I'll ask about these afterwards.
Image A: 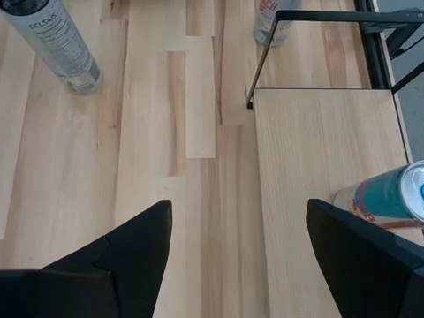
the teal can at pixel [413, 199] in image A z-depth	8.7 inches
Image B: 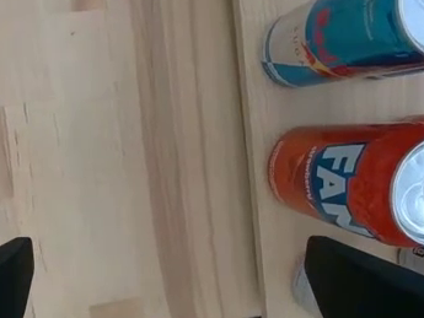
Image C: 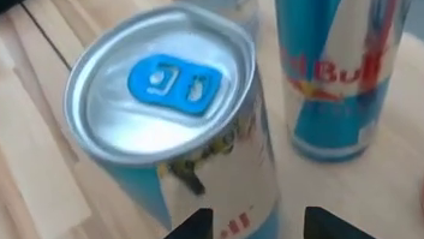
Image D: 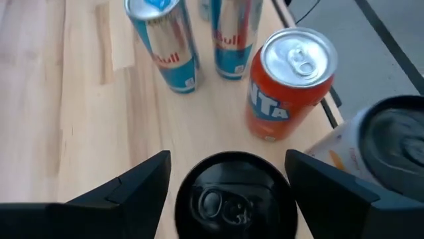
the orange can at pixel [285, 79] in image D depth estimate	6.1 inches
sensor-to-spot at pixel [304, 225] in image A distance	13.5 inches
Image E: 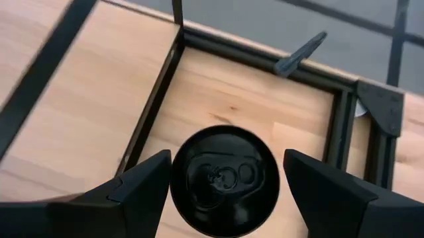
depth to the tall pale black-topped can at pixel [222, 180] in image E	4.0 inches
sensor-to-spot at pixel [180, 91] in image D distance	11.5 inches
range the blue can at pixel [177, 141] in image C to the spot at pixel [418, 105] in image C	7.9 inches
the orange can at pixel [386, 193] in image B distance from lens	8.1 inches
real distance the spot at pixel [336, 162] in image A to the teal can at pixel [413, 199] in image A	5.9 inches
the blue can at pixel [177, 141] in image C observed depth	3.7 inches
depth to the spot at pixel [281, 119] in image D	7.5 inches
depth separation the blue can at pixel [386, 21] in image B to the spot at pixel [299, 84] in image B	4.2 inches
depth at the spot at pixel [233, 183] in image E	3.9 inches
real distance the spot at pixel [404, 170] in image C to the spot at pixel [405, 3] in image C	4.2 inches
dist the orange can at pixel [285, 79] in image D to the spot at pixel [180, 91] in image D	6.5 inches
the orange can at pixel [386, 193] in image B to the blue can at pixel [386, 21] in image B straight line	3.0 inches
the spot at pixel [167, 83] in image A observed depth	17.3 inches
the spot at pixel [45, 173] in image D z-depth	12.6 inches
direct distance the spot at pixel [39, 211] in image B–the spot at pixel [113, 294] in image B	3.8 inches
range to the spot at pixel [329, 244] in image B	4.1 inches
